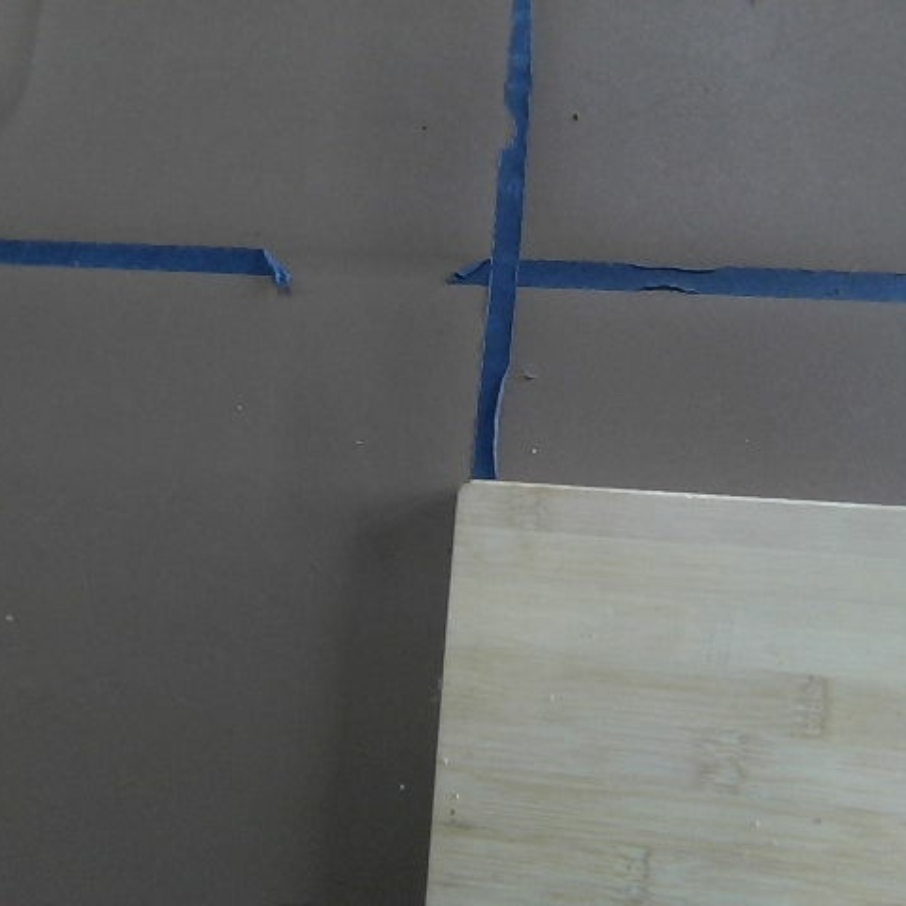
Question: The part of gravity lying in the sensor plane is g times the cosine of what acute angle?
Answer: ~78 degrees

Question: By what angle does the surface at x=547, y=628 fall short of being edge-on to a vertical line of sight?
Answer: ~90 degrees

